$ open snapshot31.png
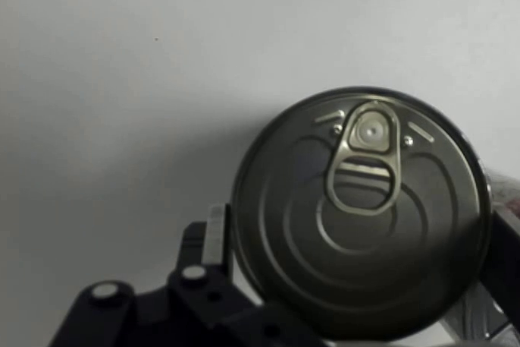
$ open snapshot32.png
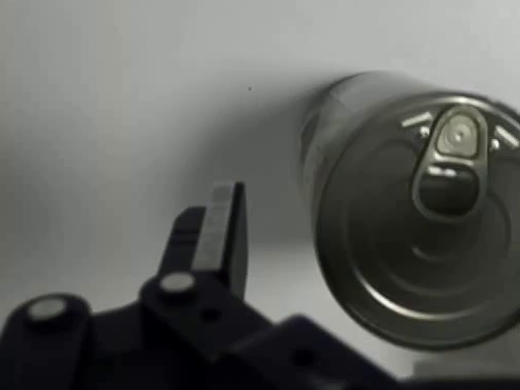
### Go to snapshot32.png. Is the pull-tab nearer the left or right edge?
right

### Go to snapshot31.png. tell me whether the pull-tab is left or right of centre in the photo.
right

